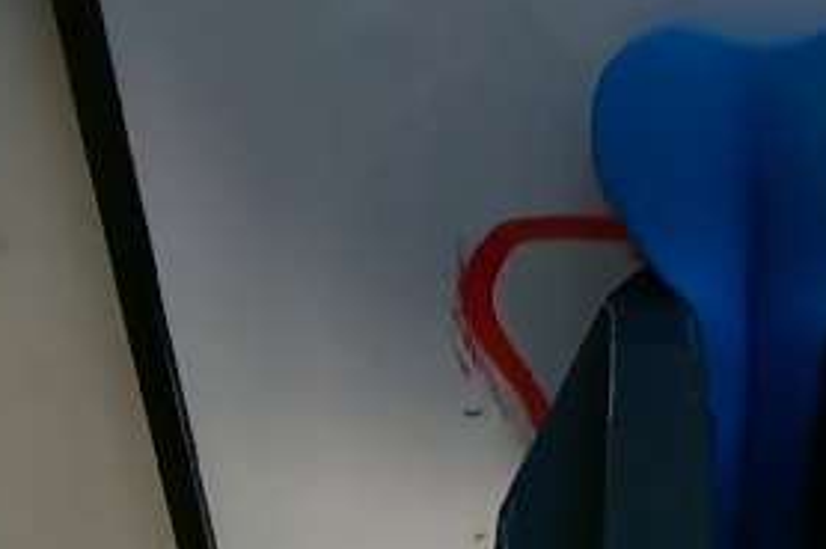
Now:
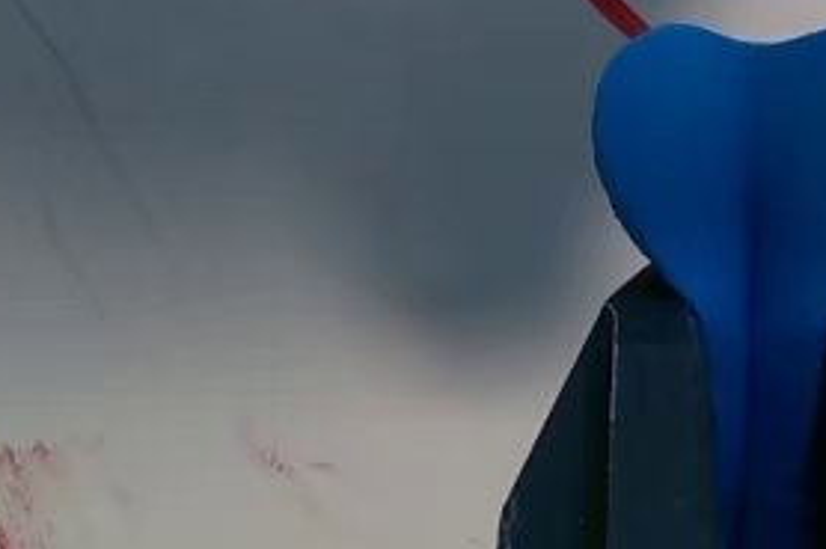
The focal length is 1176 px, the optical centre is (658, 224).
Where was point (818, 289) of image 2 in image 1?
on the gripper
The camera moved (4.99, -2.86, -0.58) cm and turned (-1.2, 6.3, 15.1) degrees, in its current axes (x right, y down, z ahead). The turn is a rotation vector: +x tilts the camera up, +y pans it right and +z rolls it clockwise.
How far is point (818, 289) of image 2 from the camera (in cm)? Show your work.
Same point in image 1: it moves with the camera, so can't triangulate
Depth ~ 10.6 cm
